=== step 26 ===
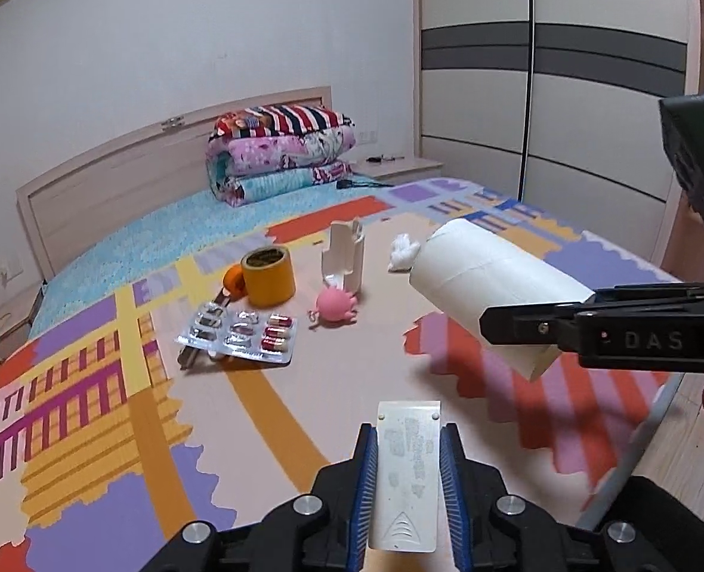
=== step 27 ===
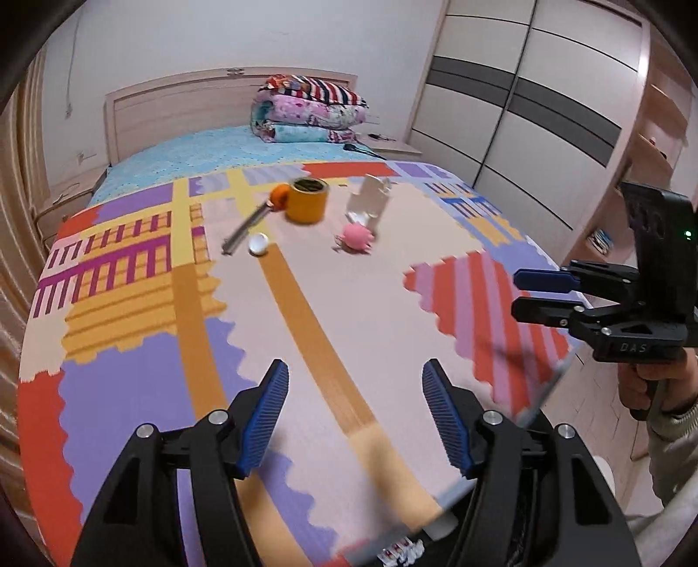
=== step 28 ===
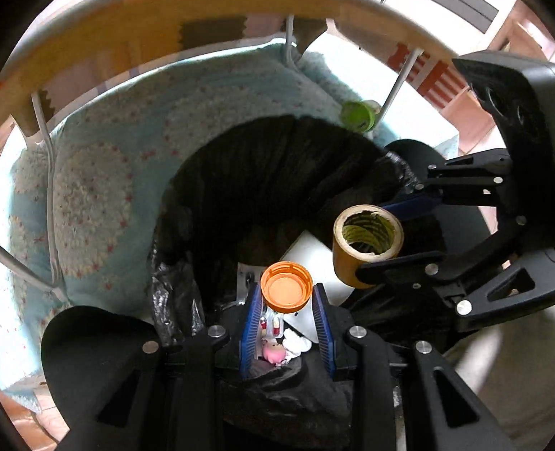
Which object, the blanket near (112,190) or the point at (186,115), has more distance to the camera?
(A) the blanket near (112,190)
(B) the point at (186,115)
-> (B) the point at (186,115)
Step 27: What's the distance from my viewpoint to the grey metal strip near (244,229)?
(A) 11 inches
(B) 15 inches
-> (A) 11 inches
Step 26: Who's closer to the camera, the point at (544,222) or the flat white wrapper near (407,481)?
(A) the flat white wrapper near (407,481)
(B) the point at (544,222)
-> (A) the flat white wrapper near (407,481)
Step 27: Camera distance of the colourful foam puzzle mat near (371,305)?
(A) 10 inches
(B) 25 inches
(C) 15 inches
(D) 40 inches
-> (A) 10 inches
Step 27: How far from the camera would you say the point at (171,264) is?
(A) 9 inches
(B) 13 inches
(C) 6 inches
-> (A) 9 inches
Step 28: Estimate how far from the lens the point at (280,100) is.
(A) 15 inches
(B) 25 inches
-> (A) 15 inches
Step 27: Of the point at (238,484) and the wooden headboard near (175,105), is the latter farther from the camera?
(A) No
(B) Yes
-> (B) Yes
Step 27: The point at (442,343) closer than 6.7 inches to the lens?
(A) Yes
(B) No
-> (B) No
